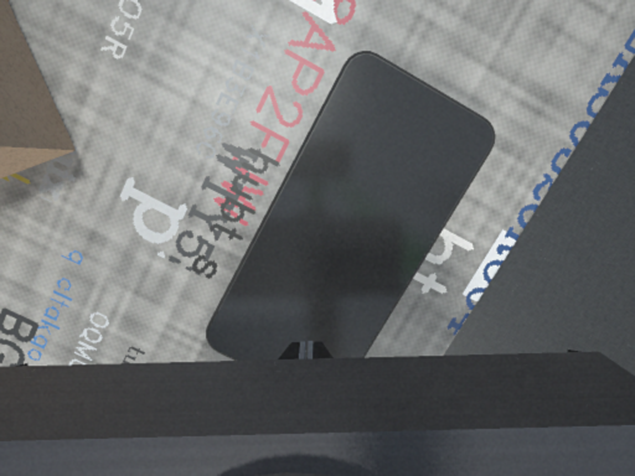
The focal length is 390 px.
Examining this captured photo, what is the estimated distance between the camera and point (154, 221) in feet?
0.613

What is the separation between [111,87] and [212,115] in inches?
1.84

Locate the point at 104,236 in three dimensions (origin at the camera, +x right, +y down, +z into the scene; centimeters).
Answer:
(-10.3, -0.1, 18.8)

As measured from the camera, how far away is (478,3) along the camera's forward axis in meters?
0.169

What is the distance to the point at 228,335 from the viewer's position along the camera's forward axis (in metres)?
0.189

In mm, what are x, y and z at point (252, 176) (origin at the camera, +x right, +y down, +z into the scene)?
(-31, -29, 183)

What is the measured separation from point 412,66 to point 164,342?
0.586ft

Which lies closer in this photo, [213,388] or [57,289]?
[213,388]

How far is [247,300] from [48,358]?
0.362 ft

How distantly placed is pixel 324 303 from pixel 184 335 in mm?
74

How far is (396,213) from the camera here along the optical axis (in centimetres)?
17.8

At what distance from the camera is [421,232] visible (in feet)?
0.589

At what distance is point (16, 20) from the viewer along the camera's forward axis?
170 mm

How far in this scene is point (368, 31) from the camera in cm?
17.1

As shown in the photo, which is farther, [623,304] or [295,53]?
[623,304]

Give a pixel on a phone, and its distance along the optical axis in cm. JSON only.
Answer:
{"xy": [352, 215], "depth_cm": 17.8}

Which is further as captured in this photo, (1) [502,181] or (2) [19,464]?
(1) [502,181]

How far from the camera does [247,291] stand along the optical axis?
7.28 inches
